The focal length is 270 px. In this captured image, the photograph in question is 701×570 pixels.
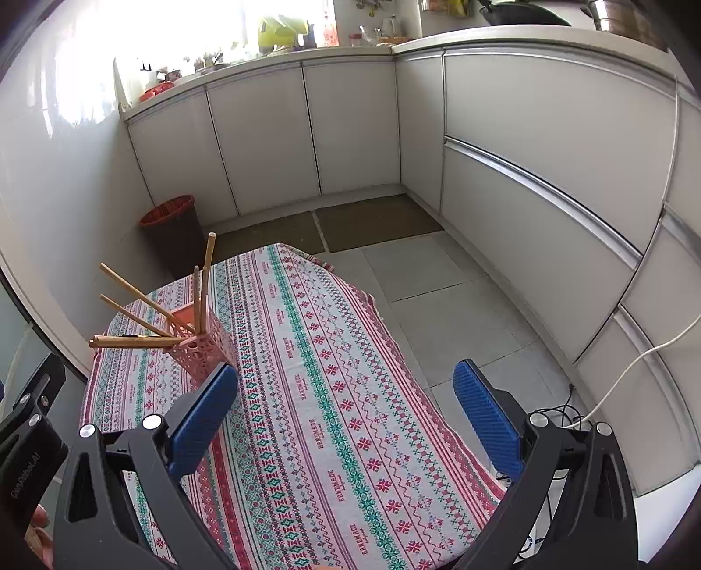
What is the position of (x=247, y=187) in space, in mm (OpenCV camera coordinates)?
(-449, -469, 1110)

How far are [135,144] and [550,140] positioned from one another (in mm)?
1469

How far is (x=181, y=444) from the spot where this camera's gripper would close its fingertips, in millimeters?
87

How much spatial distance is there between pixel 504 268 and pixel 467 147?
38.8 cm

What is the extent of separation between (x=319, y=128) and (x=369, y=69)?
1.174ft

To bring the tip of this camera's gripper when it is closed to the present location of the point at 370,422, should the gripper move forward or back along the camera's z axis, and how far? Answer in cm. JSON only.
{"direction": "forward", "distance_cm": 17.4}

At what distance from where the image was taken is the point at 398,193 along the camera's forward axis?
1.33m

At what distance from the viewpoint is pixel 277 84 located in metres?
0.84

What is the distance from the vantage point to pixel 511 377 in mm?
567

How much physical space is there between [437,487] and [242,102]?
4.193 ft

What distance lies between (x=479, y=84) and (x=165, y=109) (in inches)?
45.71

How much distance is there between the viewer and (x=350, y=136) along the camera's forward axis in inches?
42.05

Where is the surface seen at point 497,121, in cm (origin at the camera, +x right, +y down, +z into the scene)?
(39.4, -43.7, 51.8)

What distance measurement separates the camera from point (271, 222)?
125.8 cm

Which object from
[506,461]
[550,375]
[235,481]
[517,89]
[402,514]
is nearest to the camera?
[506,461]

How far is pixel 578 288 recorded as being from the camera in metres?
0.43

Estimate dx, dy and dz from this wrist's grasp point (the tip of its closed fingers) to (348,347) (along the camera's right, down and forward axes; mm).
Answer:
(3, 48, 262)

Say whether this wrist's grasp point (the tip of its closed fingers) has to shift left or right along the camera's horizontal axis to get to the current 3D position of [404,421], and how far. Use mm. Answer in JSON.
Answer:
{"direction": "right", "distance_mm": 71}

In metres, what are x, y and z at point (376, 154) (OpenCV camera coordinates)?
(0.144, -0.639, 1.151)

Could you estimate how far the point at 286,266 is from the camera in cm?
55.3

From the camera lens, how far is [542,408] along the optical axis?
482mm

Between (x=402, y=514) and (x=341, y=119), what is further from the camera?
(x=341, y=119)

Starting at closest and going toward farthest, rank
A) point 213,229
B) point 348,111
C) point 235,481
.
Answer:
point 235,481 → point 348,111 → point 213,229

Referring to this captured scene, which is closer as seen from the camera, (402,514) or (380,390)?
(402,514)

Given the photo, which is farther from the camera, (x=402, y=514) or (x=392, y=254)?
(x=392, y=254)

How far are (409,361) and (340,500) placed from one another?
1.506 ft

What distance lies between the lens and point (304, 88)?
0.88m
